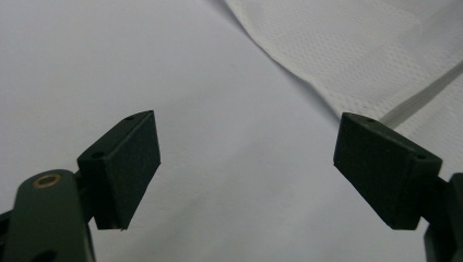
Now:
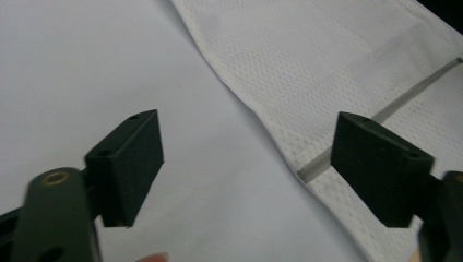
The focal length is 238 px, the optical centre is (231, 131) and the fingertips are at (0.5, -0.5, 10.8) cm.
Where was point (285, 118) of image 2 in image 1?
[340, 87]
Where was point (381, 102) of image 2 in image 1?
[438, 70]
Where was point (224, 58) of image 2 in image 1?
[272, 39]
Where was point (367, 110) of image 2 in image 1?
[424, 78]
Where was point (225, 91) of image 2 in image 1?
[277, 68]
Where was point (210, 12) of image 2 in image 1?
[254, 1]
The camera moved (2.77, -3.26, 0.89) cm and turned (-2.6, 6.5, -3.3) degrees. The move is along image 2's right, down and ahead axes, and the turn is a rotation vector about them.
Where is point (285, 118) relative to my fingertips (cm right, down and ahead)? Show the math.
Same point in image 1: (340, 87)
Lens distortion: small
Without the rotation = (340, 87) rotated by (2.6, -6.5, 3.3) degrees = (312, 83)
Parallax in y = 83 - 118 = -35 px
Pixels from centre = 83 - 131 = -48 px
Depth = (focal length × move down - pixels from centre × move ahead) / parallax = (238 × (-3.26) - (-48) × 0.89) / (-35) = (-775.88 - (-42.72)) / (-35) = -733.16 / (-35) = 20.9 cm
Right of the camera = (x - centre x) × depth / focal length = (285 - 231) × 20.9 / 238 = 4.7 cm
Down from the camera = (y - centre y) × depth / focal length = (118 - 131) × 20.9 / 238 = -1.1 cm
Offset = (right, down, depth) - fingertips = (4.7, -1.1, 20.9) - (0.5, -0.5, 10.8) = (4.2, -0.6, 10.1) cm
Between the fingers? no
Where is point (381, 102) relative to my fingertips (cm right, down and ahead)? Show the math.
Same point in image 1: (438, 70)
Lens distortion: small
Without the rotation = (438, 70) rotated by (2.6, -6.5, 3.3) degrees = (400, 75)
Parallax in y = 75 - 102 = -27 px
Pixels from centre = 75 - 131 = -56 px
Depth = (focal length × move down - pixels from centre × move ahead) / parallax = (238 × (-3.26) - (-56) × 0.89) / (-27) = (-775.88 - (-49.84)) / (-27) = -726.04 / (-27) = 26.9 cm
Right of the camera = (x - centre x) × depth / focal length = (381 - 231) × 26.9 / 238 = 17.0 cm
Down from the camera = (y - centre y) × depth / focal length = (102 - 131) × 26.9 / 238 = -3.3 cm
Offset = (right, down, depth) - fingertips = (17.0, -3.3, 26.9) - (0.5, -0.5, 10.8) = (16.5, -2.8, 16.1) cm
Between the fingers? no
